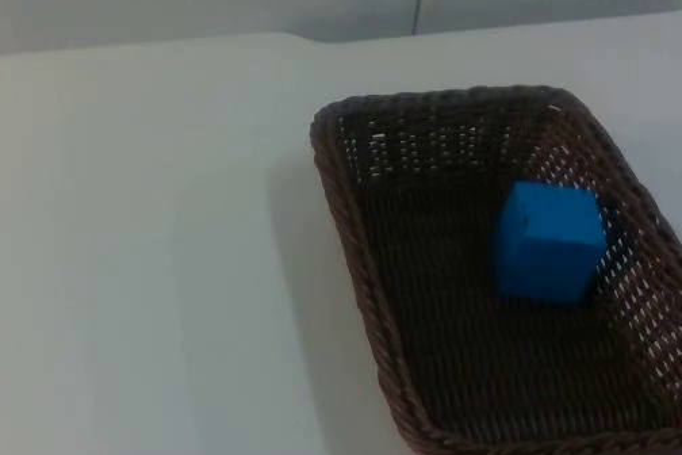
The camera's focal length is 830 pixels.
Prompt: Does the large block @ (547, 241) measure less than 5 cm from side to side? Answer yes or no.
Response: no

Prompt: Quick one: depth of the basket @ (357, 285)? Round it. Reply in plain English.
Response: Maybe 46 cm.

Prompt: Checking: how far is the basket @ (357, 285) from the large block @ (547, 241)? Round it. Reply in plain English.
Response: Roughly 12 cm.

Prompt: please estimate depth for the large block @ (547, 241)
Round it. Reply in plain English.
Response: About 49 cm.

